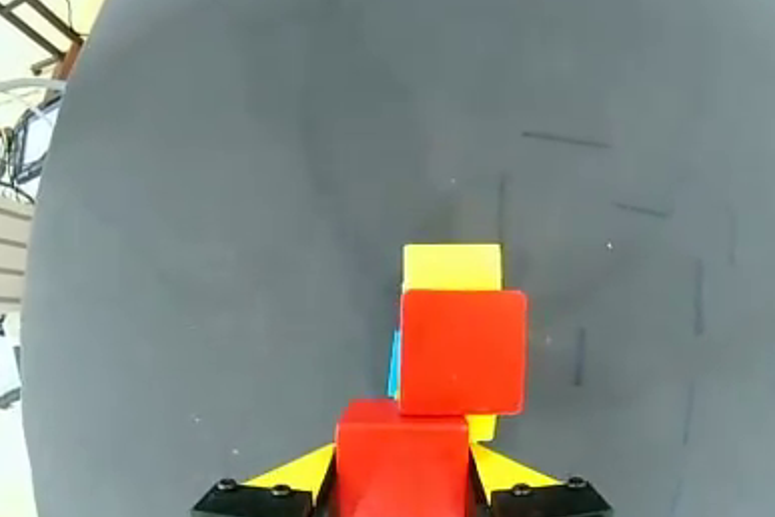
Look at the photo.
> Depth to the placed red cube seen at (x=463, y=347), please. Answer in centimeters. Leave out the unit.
9.7
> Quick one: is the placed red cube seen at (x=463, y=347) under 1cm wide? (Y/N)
N
